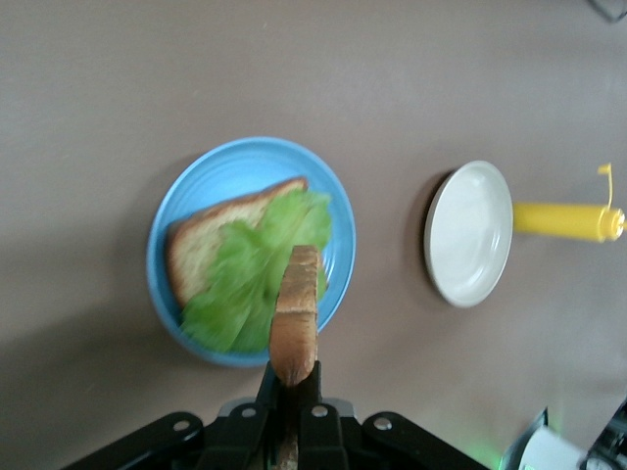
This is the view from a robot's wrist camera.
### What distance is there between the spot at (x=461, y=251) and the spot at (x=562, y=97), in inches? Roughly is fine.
16 inches

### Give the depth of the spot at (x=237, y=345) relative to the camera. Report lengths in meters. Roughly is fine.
0.34 meters

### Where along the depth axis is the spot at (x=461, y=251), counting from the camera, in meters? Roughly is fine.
0.54 meters

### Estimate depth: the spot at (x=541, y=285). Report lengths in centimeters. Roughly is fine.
72 centimeters

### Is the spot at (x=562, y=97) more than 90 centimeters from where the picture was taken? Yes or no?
no

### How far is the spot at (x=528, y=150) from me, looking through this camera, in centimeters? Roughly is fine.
64 centimeters

